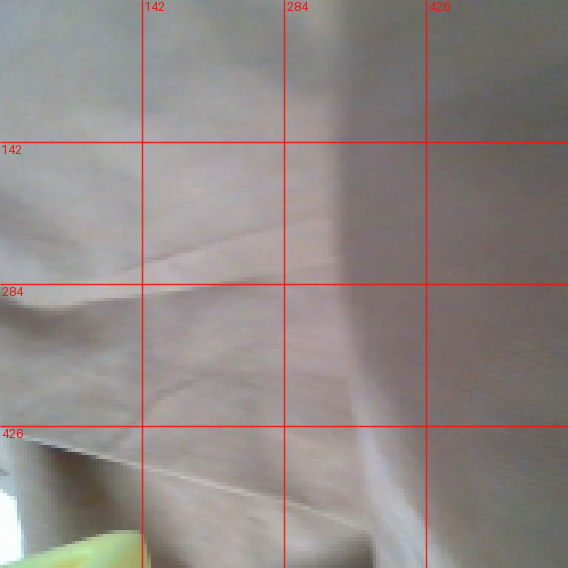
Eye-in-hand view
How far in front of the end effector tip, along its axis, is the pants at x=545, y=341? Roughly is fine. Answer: 0.07 metres.
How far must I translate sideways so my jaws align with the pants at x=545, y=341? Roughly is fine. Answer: 0.05 metres to the right.
